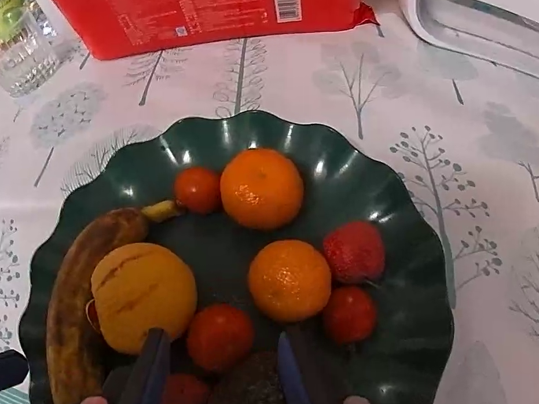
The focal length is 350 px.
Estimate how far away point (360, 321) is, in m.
0.153
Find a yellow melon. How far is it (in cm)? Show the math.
Pixel: (144, 297)
Edges: (94, 305), (196, 287)
Size in pixels = √((196 - 94)² + (305 - 287)²) = 104 px
True size ≈ 4.7 cm
Distance = focal length · true size / size in pixels = 350 · 4.7 / 104 = 15.8 cm
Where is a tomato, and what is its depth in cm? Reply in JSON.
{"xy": [220, 337], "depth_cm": 15.4}
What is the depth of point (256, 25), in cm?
27.5
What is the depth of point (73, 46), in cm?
36.0
